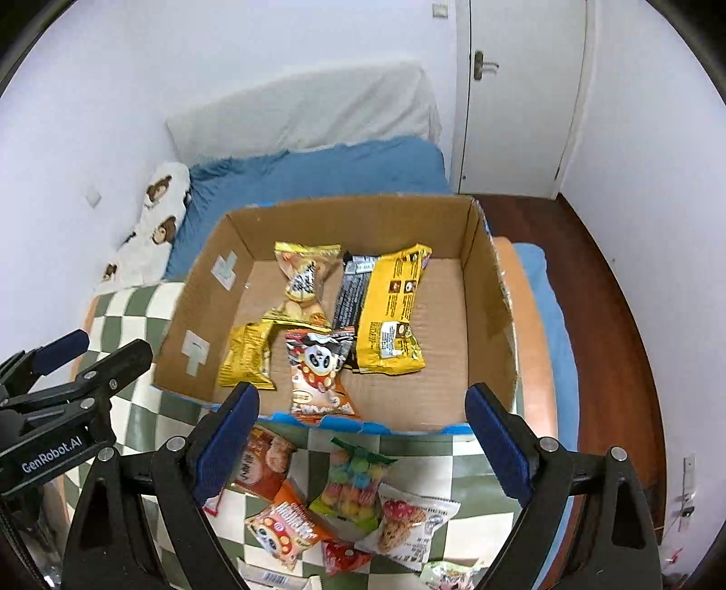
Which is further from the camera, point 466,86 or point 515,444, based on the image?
point 466,86

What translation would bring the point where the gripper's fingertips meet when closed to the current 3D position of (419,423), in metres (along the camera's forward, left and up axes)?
(0.146, -0.063, -0.087)

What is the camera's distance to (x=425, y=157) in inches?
45.75

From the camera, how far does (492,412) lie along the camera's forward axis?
0.084m

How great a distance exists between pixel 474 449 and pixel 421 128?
1519mm

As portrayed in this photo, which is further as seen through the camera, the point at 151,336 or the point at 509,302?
the point at 151,336

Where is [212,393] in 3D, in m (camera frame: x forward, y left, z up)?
(0.316, 0.192, -0.112)

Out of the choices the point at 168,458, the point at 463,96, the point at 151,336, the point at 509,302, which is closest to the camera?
the point at 168,458

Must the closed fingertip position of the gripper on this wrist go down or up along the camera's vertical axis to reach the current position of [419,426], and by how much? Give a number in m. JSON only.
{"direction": "down", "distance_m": 0.090}

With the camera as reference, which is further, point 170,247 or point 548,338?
point 170,247

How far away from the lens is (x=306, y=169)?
120.6cm

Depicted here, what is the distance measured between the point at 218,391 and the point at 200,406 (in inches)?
1.40

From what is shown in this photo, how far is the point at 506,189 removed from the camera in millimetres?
1648

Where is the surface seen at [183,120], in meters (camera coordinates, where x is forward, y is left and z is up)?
(1.117, 1.029, 1.094)

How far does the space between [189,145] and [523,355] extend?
1880 mm

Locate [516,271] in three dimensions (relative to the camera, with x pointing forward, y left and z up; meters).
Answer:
(0.357, -0.225, 0.051)

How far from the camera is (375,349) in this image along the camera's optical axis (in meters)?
0.293

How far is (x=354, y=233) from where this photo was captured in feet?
1.160

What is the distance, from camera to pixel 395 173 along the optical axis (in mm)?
1100

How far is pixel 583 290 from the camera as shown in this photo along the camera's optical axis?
47.08 inches

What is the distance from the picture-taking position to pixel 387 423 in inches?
11.02

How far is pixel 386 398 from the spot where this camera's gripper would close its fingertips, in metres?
0.179

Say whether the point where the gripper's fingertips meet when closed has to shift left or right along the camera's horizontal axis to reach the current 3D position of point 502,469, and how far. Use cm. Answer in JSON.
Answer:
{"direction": "right", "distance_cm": 4.6}

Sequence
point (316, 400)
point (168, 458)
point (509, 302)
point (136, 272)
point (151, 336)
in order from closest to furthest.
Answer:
point (168, 458), point (509, 302), point (316, 400), point (151, 336), point (136, 272)

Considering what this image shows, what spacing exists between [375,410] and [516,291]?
241 millimetres

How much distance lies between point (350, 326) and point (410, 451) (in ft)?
0.496

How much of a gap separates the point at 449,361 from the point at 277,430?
8.40 inches
